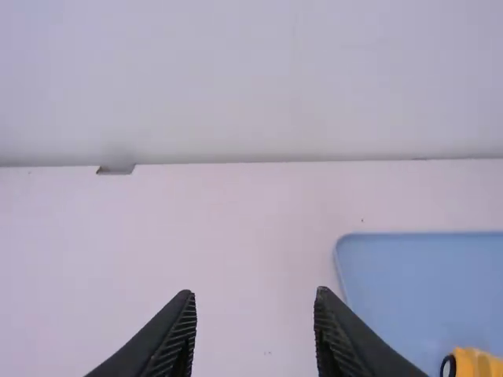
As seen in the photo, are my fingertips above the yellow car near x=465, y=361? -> yes
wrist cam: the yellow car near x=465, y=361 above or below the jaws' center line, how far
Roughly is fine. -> 17 cm down
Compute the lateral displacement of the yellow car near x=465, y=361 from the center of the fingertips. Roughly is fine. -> 18 cm to the right
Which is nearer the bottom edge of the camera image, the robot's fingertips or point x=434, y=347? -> point x=434, y=347
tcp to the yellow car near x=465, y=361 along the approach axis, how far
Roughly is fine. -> 10 cm
